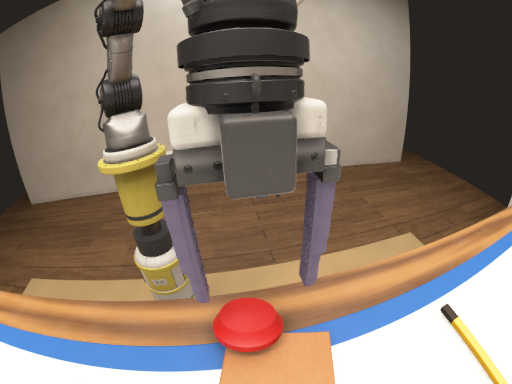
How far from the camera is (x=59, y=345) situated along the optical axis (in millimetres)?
152

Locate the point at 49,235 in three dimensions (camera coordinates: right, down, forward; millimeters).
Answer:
(-1954, 412, 1608)

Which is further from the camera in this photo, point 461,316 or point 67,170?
point 67,170

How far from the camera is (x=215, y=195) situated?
2214mm

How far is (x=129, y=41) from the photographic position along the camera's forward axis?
34.8cm

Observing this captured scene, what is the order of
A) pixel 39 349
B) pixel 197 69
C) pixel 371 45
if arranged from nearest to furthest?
pixel 197 69
pixel 39 349
pixel 371 45

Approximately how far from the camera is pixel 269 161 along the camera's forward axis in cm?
9.8

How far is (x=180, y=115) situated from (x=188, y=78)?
0.064ft

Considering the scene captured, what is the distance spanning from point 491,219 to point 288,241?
1308 millimetres

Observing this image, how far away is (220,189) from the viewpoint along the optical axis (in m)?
2.325

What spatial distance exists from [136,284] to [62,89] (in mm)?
2201

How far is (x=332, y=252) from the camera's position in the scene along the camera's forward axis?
1.432 meters

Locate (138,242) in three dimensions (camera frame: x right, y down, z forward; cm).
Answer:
(-31.4, 13.5, 56.9)

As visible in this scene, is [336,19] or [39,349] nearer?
[39,349]

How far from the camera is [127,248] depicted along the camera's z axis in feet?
4.974

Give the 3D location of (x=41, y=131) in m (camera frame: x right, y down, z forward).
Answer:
(-2.480, -0.699, 1.870)

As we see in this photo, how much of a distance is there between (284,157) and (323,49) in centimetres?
260.3

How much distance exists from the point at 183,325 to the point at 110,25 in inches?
18.99

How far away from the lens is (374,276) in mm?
254

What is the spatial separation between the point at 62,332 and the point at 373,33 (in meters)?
3.190

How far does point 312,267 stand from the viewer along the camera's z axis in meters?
0.179

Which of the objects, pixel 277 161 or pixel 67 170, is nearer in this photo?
pixel 277 161

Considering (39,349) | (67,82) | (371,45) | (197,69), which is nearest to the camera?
(197,69)
